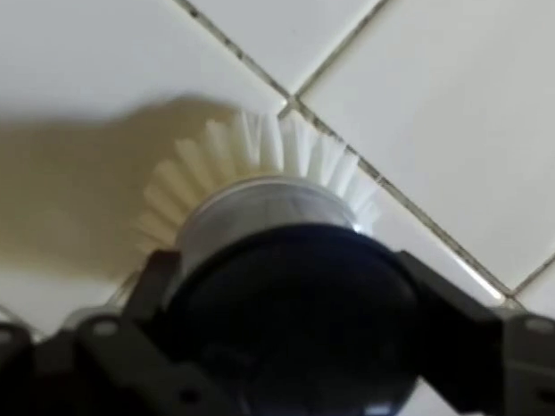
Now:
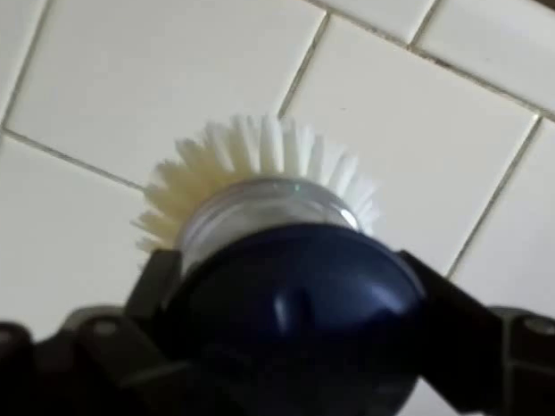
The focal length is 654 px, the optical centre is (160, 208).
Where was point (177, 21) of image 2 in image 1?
out of view
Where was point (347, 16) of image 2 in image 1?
out of view
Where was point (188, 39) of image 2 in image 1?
out of view
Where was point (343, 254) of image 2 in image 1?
moved
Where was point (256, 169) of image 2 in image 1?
moved
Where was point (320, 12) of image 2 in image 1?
out of view
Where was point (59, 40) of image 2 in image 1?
out of view
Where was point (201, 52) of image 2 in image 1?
out of view
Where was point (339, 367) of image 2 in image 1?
moved
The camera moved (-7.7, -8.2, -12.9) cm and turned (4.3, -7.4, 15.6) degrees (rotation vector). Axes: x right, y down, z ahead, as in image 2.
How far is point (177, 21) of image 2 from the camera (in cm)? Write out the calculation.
In image 1: out of view, so can't triangulate
Depth ≈ 28.0 cm
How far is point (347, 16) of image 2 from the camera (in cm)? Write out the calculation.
In image 1: out of view, so can't triangulate
Depth ≈ 28.3 cm
